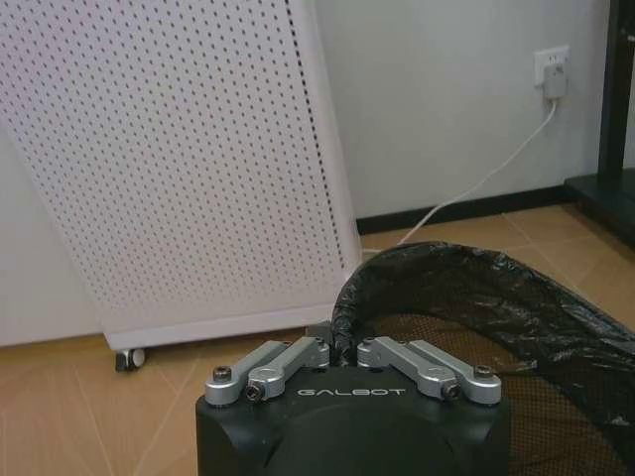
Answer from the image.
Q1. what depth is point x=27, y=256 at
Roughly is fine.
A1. Maybe 32 inches.

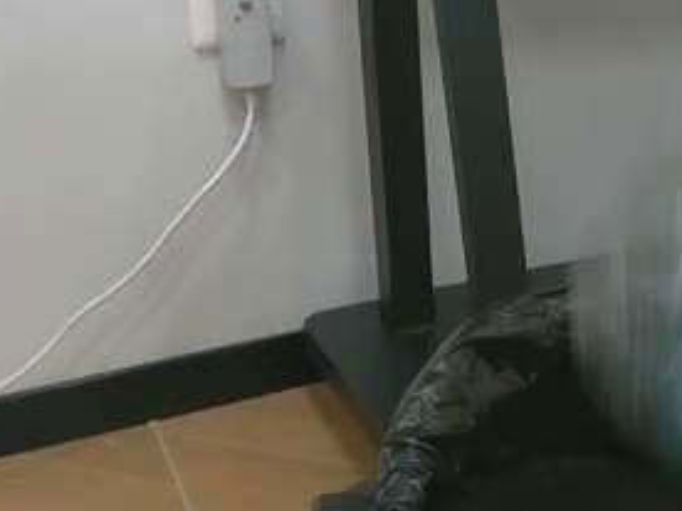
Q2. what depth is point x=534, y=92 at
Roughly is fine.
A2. Maybe 40 inches.

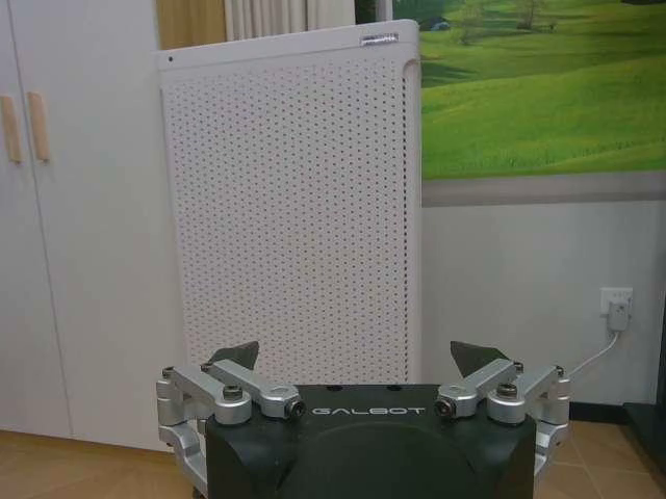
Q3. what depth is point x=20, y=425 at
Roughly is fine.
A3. Maybe 47 inches.

